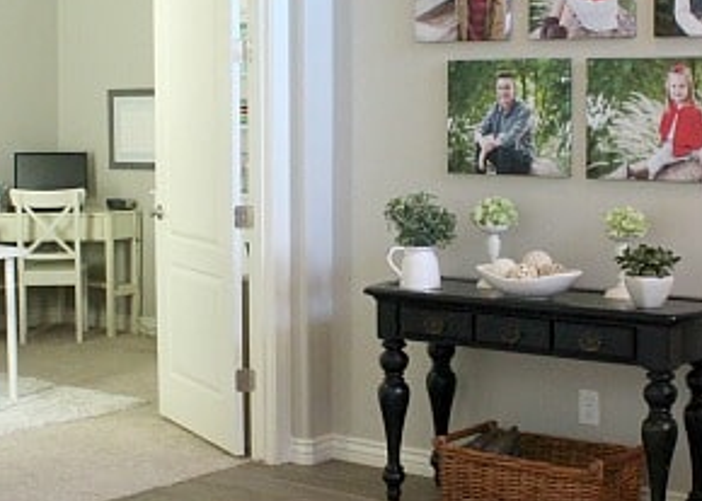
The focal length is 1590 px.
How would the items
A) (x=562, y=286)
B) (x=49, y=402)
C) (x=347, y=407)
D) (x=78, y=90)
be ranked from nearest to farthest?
(x=562, y=286)
(x=347, y=407)
(x=49, y=402)
(x=78, y=90)

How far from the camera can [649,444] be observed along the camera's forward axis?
15.2 ft

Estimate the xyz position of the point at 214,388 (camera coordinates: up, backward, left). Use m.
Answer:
(-0.52, -6.03, 0.52)

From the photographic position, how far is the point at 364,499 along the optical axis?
5.28m

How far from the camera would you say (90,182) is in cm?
940

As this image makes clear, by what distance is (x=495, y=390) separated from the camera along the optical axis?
5456 mm

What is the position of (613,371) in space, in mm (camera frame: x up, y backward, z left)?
(-390, -5135, -848)

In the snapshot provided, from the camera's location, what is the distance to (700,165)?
4884mm

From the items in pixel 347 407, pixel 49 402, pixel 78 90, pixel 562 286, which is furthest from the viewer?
pixel 78 90

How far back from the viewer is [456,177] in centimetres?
546

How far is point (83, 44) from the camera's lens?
31.1ft

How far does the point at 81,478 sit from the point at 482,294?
1612mm

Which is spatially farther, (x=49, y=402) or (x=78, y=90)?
(x=78, y=90)

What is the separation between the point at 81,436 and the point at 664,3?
2.87 m

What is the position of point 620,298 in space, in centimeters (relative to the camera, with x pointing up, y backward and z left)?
(-15, -485, -82)

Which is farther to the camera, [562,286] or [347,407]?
[347,407]

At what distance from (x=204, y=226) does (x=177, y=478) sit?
3.21ft

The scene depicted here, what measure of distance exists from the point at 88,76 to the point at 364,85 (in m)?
4.13

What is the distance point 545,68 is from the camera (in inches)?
204

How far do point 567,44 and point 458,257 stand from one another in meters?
0.85

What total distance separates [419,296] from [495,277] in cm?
28

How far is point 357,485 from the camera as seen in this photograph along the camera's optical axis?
5.48m
